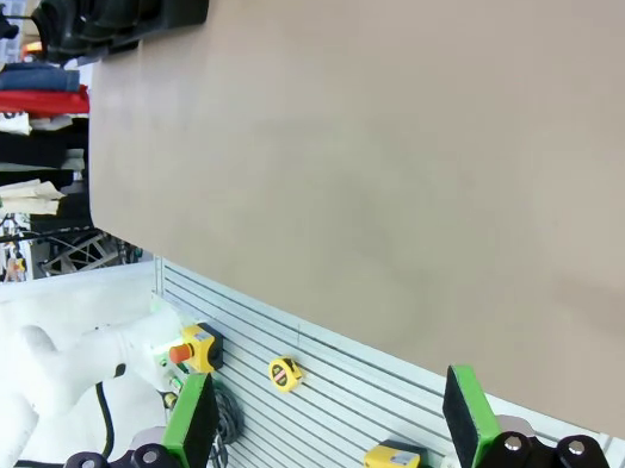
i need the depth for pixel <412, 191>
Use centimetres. roughly 36.9 cm
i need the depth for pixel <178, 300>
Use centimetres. roughly 97.6 cm
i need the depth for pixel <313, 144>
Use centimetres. roughly 44.4 cm
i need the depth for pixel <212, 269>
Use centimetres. roughly 59.9 cm
